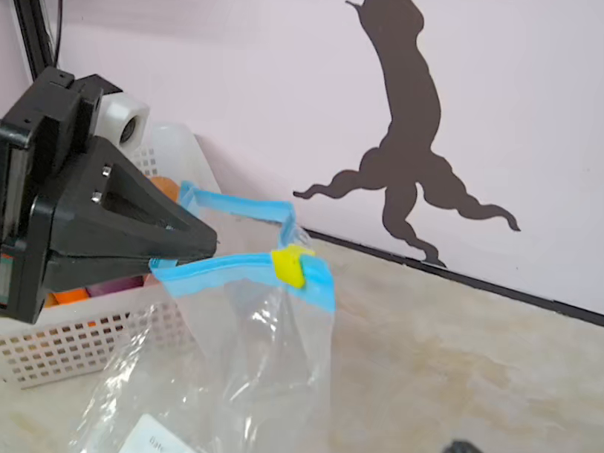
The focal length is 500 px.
**Is pixel 216,105 more remote from the camera than pixel 588,213? Yes or no?**
Yes.

**depth of pixel 62,209
[centimeters]**
19.0 centimeters.

**Say the depth of pixel 398,229. [centimeters]**
63.2 centimeters.

